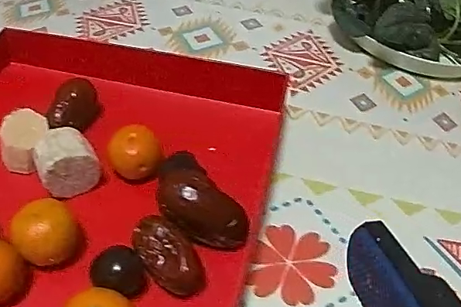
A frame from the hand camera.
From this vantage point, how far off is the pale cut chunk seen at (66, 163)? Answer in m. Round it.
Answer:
roughly 0.26 meters
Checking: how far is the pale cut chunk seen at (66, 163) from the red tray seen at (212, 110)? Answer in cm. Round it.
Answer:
roughly 12 centimeters
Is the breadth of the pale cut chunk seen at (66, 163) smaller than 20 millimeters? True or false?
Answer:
false
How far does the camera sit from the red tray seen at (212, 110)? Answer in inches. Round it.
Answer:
roughly 13 inches
